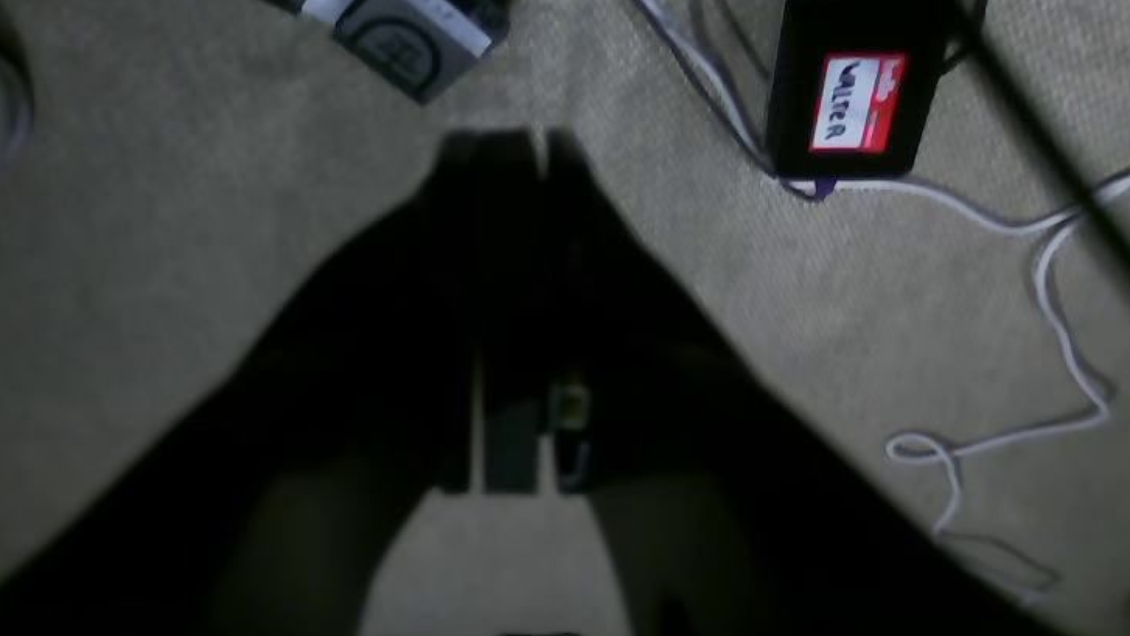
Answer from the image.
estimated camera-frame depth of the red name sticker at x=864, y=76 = 53 cm
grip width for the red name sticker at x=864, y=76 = 5 cm
